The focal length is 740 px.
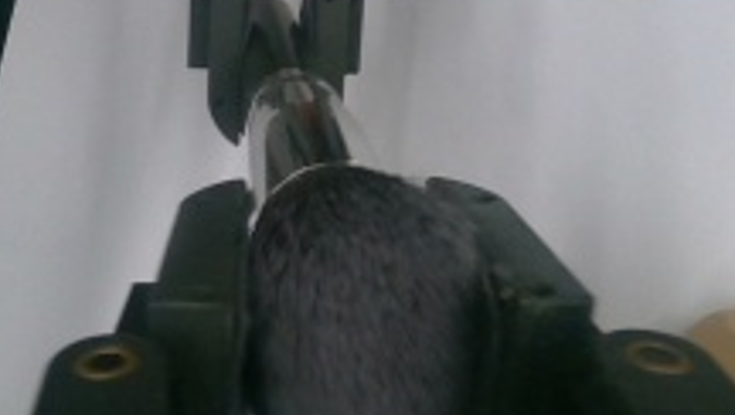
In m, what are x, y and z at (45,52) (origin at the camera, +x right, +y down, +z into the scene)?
(-0.115, -0.056, 0.252)

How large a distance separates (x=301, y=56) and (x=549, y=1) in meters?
0.14

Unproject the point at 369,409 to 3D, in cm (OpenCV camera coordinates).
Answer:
(0.0, 2.1, 7.7)

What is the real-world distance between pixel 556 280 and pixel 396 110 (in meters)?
0.19

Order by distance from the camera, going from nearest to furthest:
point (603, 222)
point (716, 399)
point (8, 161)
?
point (716, 399)
point (8, 161)
point (603, 222)

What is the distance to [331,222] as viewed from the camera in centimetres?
8.2

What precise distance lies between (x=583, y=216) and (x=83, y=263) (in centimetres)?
17.4

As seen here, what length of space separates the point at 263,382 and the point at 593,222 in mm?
213

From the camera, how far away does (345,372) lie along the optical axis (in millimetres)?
77

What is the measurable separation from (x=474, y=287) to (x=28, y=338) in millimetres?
200

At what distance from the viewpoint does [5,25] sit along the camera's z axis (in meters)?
0.34

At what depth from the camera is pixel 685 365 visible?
0.236 feet

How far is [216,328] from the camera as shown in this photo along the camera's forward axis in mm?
72

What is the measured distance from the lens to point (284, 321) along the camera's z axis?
0.255ft

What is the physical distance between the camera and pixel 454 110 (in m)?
0.27

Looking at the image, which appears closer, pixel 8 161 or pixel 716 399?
pixel 716 399

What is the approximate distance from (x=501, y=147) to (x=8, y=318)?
180mm

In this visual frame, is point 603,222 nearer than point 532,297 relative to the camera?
No

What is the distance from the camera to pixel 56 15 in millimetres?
254

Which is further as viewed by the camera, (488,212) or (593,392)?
(488,212)

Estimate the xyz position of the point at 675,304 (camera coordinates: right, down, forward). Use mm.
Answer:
(104, 33, 270)

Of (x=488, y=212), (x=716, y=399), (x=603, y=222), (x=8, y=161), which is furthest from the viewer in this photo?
(x=603, y=222)

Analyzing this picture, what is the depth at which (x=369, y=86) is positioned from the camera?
26.7 centimetres
